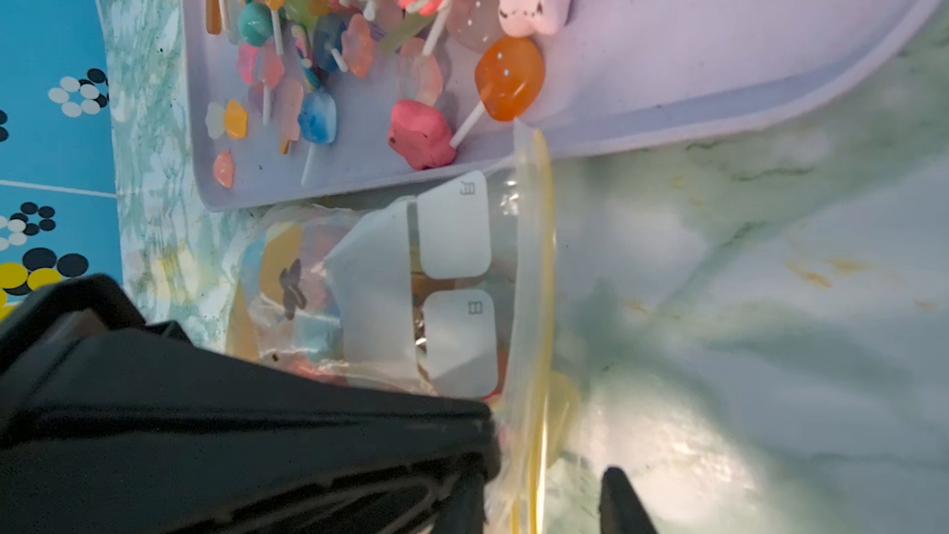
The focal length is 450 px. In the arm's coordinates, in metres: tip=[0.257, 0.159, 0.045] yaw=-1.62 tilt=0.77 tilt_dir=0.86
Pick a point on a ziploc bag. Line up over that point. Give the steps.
Ziploc bag: pixel (403, 296)
Where the gripper would land: (616, 428)
Offset right in the picture ≈ -0.047 m
Offset up in the picture ≈ 0.034 m
Picture right, in the arm's axes = (cos(yaw), sin(yaw)) = (cos(-1.62), sin(-1.62)) = (-0.049, -0.999)
Picture up, in the arm's axes = (-sin(yaw), cos(yaw)) = (0.999, -0.049)
Move = offset right × picture right + offset up × picture up = -0.047 × (-0.049, -0.999) + 0.034 × (0.999, -0.049) = (0.036, 0.045) m
Goal = tip + move = (0.257, 0.159) + (0.036, 0.045) = (0.293, 0.204) m
Distance to move = √(0.036² + 0.045²) = 0.058 m
Already lined up (within 0.02 m)? 0.058 ≥ 0.02, so no
